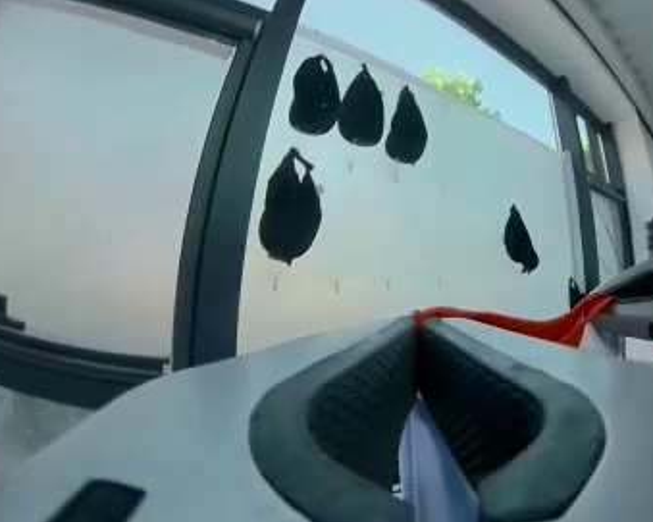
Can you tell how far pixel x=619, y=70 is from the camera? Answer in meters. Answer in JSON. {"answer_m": 1.021}
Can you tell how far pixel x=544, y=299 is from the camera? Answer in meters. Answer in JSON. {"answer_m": 1.089}
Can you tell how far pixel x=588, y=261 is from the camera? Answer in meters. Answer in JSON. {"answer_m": 1.184}
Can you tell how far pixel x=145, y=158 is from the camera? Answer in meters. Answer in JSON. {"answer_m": 0.573}
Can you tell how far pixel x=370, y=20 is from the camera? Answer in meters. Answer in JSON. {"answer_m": 0.788}
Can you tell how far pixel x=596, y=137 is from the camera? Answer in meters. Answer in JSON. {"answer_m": 1.556}
